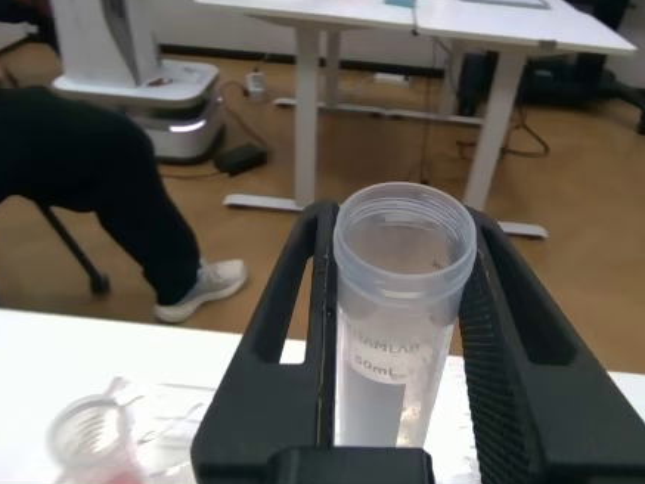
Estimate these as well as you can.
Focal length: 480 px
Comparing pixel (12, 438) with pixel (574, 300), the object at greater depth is pixel (574, 300).
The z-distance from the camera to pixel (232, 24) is 3.10 m.
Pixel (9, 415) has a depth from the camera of 0.34 m.
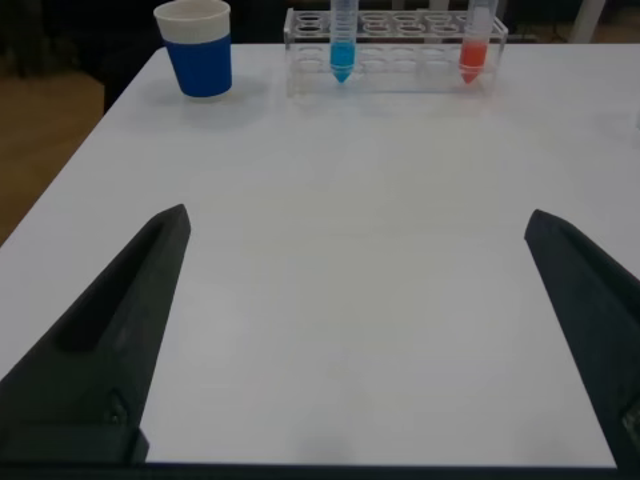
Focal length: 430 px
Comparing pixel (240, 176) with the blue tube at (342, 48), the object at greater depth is the blue tube at (342, 48).
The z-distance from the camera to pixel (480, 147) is 0.42 m.
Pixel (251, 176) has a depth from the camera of 0.38 m.
